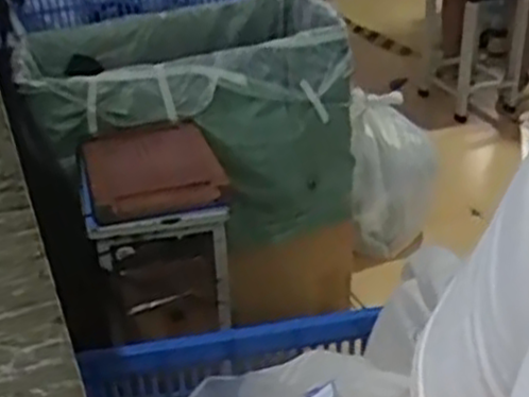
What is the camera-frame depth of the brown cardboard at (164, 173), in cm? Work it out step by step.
Opposite edges: (88, 184), (220, 162)
True size across the line of sight ~ 23.9 cm
Size in pixels = sqrt((220 - 88)**2 + (184 - 162)**2) = 134 px
Focal length ~ 800 px
Depth = focal length * true size / size in pixels = 800 * 23.9 / 134 = 142.7 cm
